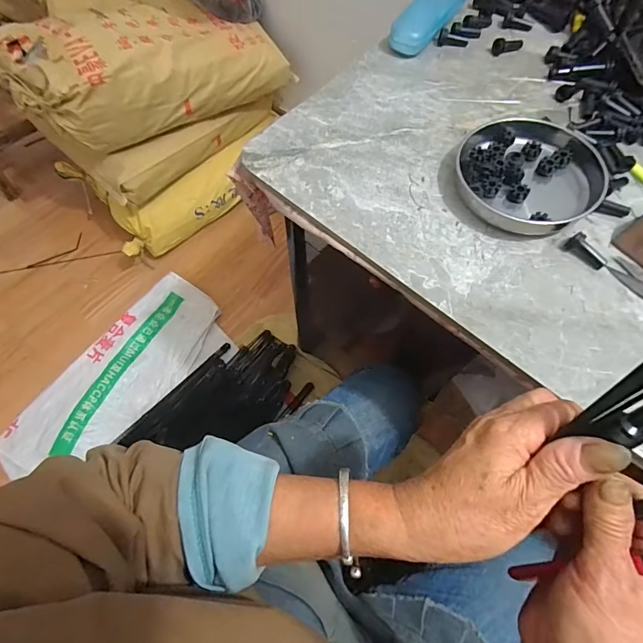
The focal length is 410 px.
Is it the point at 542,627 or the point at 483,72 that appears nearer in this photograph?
the point at 542,627

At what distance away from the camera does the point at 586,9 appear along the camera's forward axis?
0.527m

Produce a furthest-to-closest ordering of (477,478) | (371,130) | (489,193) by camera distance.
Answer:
(371,130) → (489,193) → (477,478)

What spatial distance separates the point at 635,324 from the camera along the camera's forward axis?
0.376m

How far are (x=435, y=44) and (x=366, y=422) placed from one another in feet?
1.671

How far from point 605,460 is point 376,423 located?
35.2cm

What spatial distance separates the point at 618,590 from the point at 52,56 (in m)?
1.185

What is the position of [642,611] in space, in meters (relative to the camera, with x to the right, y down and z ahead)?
(0.158, 0.143, 0.216)

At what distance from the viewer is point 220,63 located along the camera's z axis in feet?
3.363

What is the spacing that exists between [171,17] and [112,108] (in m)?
0.310

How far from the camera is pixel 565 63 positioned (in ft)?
1.642

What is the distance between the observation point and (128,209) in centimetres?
113.7

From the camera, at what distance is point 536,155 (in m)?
0.442

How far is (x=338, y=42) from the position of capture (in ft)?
3.959

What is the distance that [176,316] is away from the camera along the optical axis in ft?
3.919

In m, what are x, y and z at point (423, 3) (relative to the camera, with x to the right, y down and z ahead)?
(0.130, -0.408, 0.510)

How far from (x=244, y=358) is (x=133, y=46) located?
0.793m

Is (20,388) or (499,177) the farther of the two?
(20,388)

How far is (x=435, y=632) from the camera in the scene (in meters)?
0.443

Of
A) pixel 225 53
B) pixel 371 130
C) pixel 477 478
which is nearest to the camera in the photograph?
pixel 477 478

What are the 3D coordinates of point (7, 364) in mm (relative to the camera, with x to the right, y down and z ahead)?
(-917, 125, 1187)

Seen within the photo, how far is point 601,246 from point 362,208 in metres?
0.238

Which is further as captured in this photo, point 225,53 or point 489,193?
point 225,53
